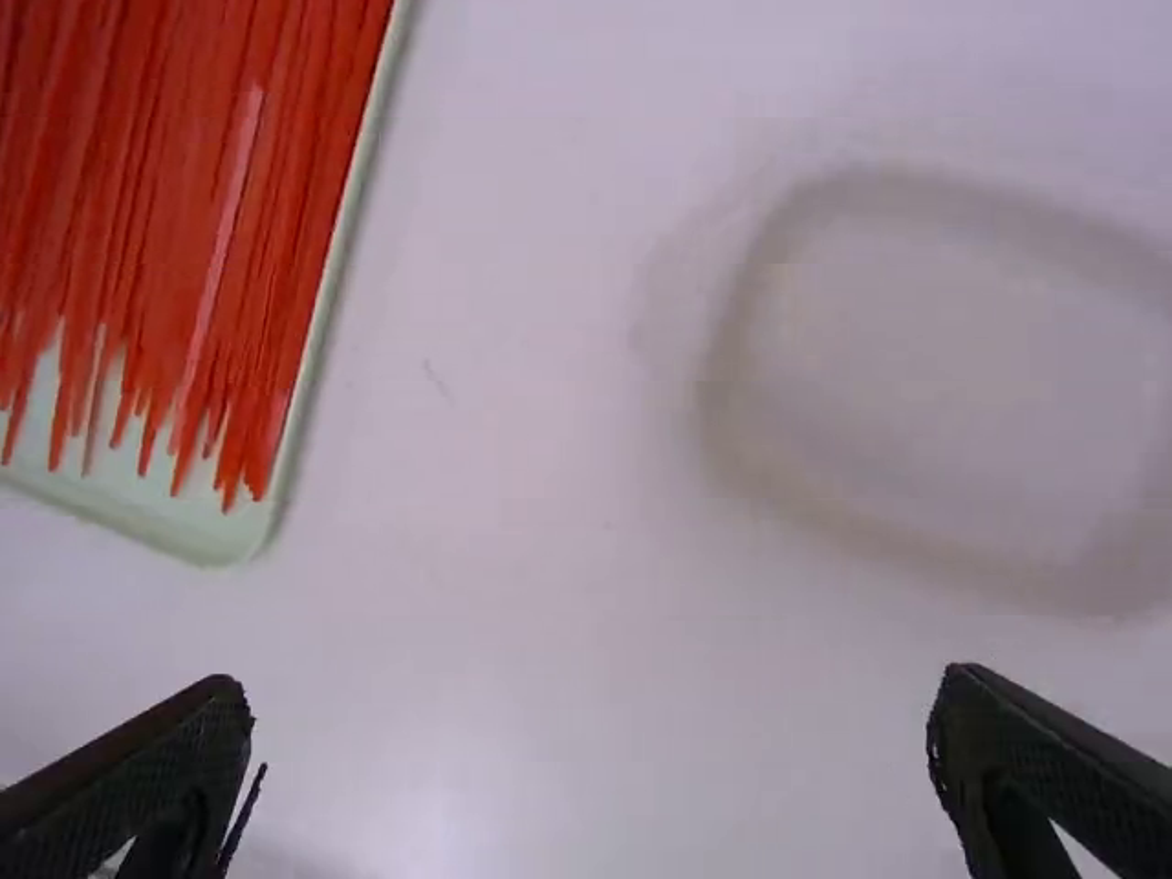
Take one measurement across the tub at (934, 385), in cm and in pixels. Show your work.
True size ≈ 14.1 cm
Edge pixels: (913, 557), (1008, 197)
Size in pixels = √((1008 - 913)² + (557 - 197)²) = 372 px
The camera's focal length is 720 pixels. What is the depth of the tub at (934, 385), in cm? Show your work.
Distance = focal length · true size / size in pixels = 720 · 14.1 / 372 = 27.3 cm
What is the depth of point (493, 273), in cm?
30.4
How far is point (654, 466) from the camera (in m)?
0.300
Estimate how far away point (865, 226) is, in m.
0.276
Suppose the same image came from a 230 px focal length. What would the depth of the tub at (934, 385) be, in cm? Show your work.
Distance = focal length · true size / size in pixels = 230 · 14.1 / 372 = 8.7 cm
